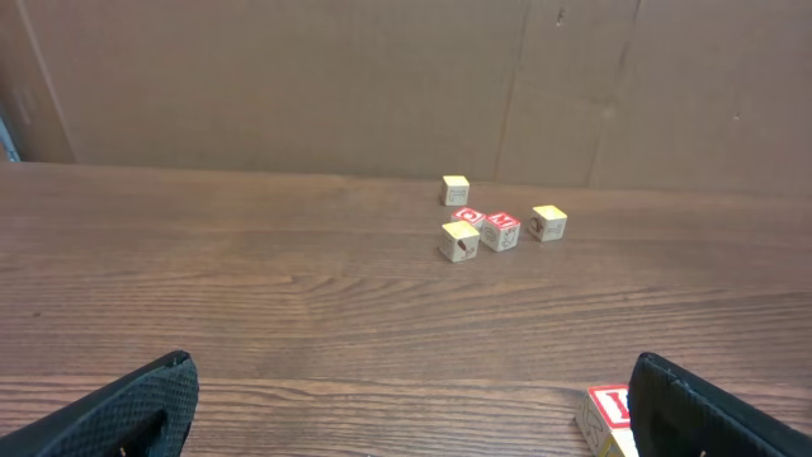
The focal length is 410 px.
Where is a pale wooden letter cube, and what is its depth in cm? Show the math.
Pixel: (461, 235)
Edges: (456, 262), (463, 221)
Apparent size = sqrt((463 - 456)**2 + (262 - 221)**2) = 42 px
Real size ~ 4.5 cm
Depth = focal length * real size / apparent size = 410 * 4.5 / 42 = 43.9 cm
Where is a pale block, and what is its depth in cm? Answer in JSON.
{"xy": [454, 183], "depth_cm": 53.7}
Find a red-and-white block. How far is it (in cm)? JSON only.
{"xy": [602, 418], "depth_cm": 25.0}
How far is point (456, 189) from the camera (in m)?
0.54
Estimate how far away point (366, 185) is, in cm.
59.2
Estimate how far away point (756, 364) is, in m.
0.33
